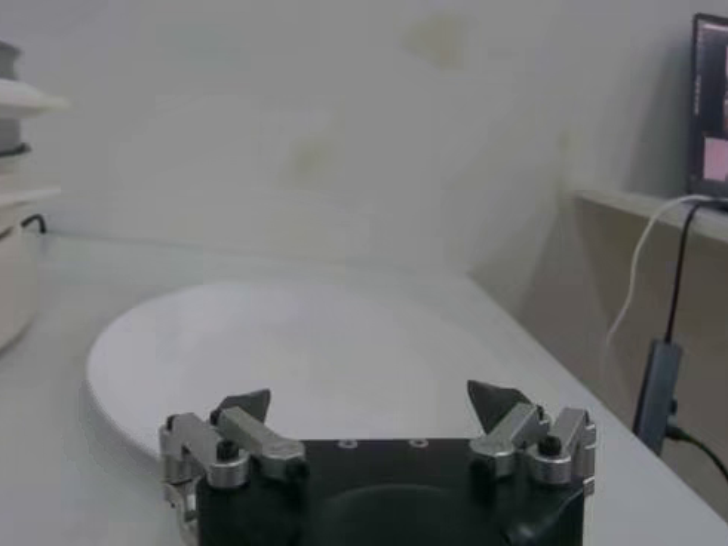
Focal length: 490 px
- how far away is the spot at (312, 312) from the camera in this shot
(Unit: centimetres)
- 49.7 centimeters.
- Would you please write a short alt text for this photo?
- A robot gripper faces a round white plate on a pale tabletop, with a screen and cables off to the right.
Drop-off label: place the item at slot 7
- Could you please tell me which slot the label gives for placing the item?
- The label says the item should go at slot 7.
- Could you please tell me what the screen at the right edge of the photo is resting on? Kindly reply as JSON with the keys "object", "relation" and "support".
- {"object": "screen", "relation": "on", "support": "shelf"}
- What depth would a depth sensor at the camera report for the spot at (521, 129) in centimetres?
- 71.9 centimeters.
- Estimate the distance from the camera to the spot at (651, 390). (Unit: centimetres)
- 49.1 centimeters.
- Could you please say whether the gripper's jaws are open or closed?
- They are open.
